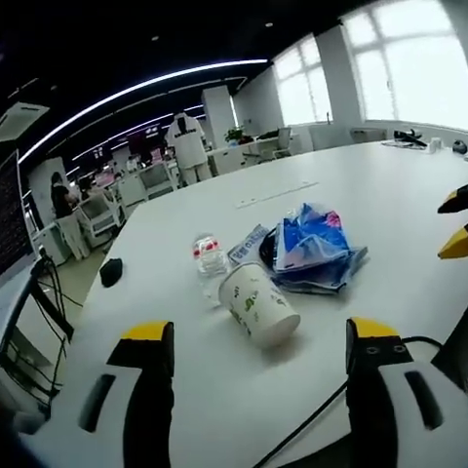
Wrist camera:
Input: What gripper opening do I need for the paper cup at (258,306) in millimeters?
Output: 55
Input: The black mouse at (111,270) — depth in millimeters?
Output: 385
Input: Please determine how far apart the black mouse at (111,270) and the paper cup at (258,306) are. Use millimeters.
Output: 396
